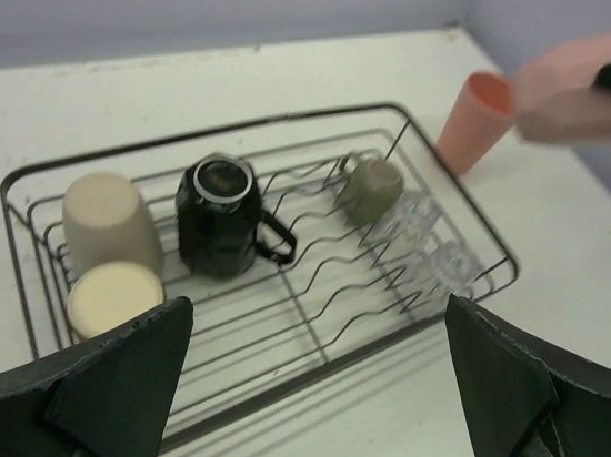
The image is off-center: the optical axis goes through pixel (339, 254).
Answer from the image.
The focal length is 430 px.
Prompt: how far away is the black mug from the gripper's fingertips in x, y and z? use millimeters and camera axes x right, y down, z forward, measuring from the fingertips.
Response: [-86, -58, 201]

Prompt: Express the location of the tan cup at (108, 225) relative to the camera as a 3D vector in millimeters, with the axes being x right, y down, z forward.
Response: [-172, -21, 320]

